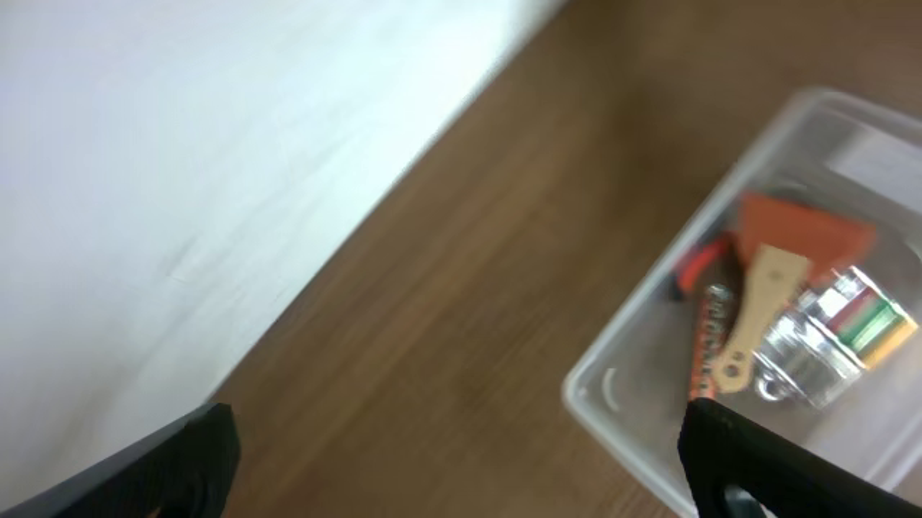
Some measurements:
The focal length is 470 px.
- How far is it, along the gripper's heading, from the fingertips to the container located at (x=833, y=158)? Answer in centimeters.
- 31.3 centimeters.
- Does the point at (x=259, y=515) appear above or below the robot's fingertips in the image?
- Below.
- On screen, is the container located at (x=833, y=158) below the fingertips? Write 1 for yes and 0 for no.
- 0.
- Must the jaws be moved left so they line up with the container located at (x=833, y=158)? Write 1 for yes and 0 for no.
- 0
